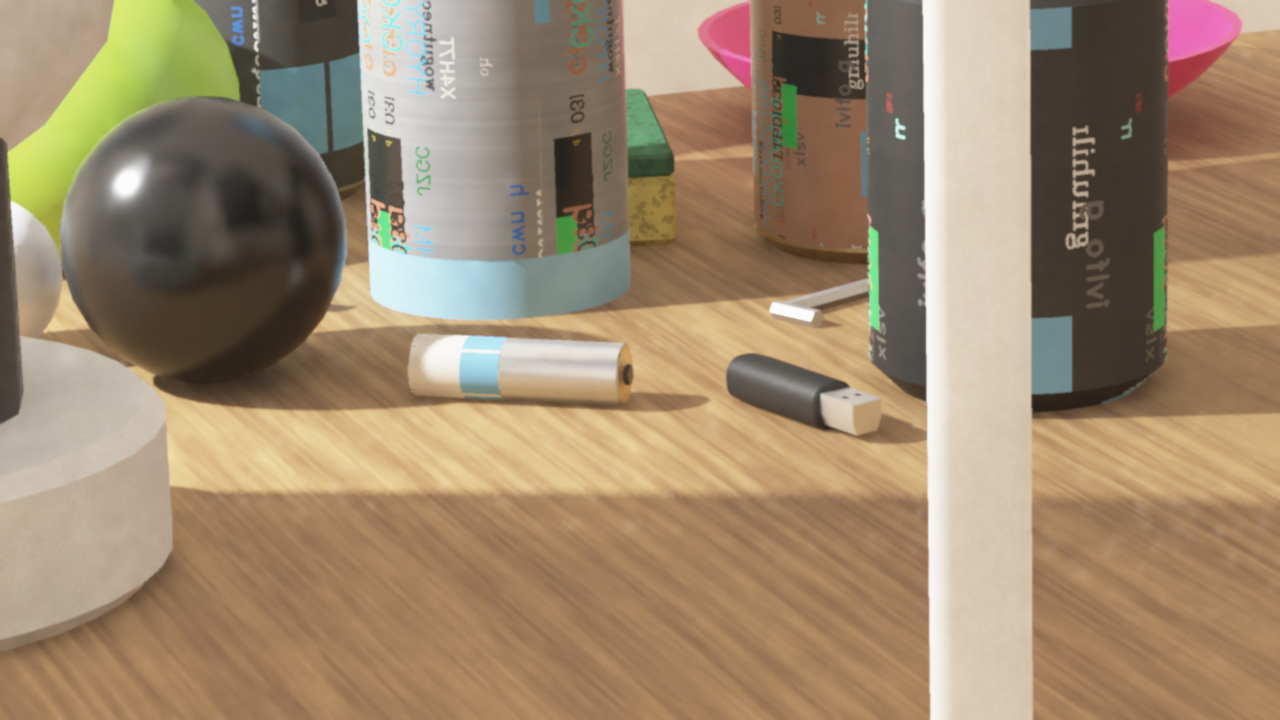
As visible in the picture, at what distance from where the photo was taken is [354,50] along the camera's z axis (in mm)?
1210

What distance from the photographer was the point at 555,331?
1.079 meters

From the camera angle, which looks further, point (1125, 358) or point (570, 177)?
point (570, 177)

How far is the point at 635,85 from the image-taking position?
4.299 metres

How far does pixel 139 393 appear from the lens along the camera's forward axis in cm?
90.4

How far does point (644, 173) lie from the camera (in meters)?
1.153

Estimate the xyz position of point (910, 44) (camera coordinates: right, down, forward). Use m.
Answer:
(0.060, -0.070, 0.983)

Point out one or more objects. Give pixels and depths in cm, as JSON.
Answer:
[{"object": "ball", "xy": [203, 239], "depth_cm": 100.5}, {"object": "hex key", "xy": [818, 302], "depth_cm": 108.9}]

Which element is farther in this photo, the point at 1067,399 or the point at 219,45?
the point at 219,45

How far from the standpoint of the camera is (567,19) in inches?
42.44

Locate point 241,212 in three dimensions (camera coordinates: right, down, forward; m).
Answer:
(-0.090, -0.033, 1.007)

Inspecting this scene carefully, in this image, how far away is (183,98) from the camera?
1.032m

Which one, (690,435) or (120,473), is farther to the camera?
(690,435)

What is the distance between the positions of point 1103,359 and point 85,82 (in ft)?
0.913

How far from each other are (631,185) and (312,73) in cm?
10.2

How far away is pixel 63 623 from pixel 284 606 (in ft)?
0.147

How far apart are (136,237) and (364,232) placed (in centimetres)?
18.1

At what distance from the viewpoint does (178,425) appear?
39.69 inches
